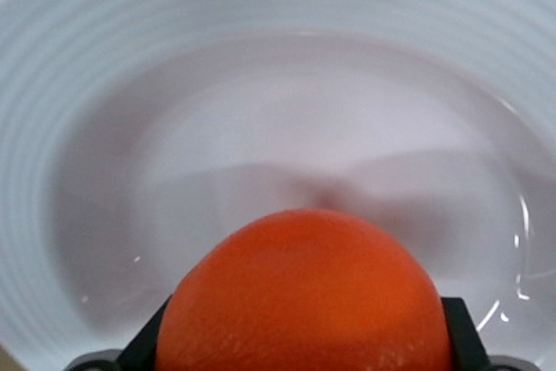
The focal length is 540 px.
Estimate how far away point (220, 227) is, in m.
0.17
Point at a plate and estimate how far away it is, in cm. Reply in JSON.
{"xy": [217, 61], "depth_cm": 13.7}
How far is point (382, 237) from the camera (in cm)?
13.3
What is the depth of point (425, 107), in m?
0.14
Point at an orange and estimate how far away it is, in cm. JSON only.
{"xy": [304, 345], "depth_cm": 10.5}
